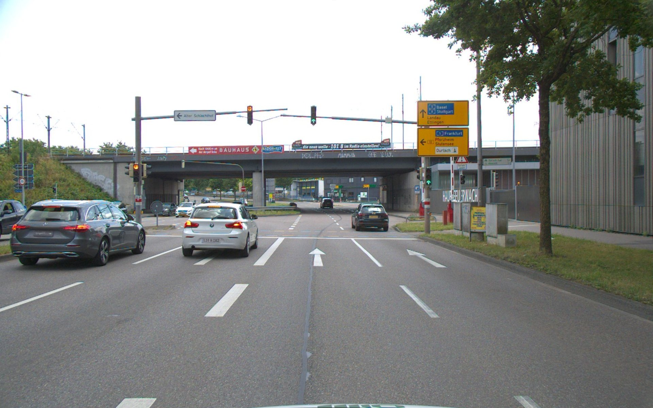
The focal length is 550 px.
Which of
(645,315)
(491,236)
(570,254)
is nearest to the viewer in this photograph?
(645,315)

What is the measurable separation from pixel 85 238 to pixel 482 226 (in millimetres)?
13520

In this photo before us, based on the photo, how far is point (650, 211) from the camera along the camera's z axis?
69.0 ft

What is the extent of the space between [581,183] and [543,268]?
652 inches

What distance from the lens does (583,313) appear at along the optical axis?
7.84 metres

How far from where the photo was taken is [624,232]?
74.7ft

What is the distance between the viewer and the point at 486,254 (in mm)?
15144

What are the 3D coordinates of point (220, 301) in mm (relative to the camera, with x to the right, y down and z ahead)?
(-1692, 1465, 8346)

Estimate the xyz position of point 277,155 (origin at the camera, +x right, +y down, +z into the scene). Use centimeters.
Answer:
(-673, -523, 6727)

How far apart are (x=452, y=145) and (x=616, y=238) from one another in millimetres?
8761

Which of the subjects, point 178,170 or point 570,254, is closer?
point 570,254

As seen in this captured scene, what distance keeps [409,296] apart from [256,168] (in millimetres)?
61840

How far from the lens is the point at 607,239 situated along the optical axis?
1984 cm

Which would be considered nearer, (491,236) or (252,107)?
(491,236)

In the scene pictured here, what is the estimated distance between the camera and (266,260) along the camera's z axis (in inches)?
564

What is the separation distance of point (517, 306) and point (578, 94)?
12110mm

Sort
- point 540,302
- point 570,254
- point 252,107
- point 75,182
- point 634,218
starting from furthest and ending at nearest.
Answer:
point 75,182
point 252,107
point 634,218
point 570,254
point 540,302

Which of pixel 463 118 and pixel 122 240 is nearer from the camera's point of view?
pixel 122 240

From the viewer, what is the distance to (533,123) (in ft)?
48.0

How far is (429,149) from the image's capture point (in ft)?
87.7

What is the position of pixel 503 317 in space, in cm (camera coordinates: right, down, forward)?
(235, 151, 750)

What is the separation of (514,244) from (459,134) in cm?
1044

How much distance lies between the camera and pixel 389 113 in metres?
26.8
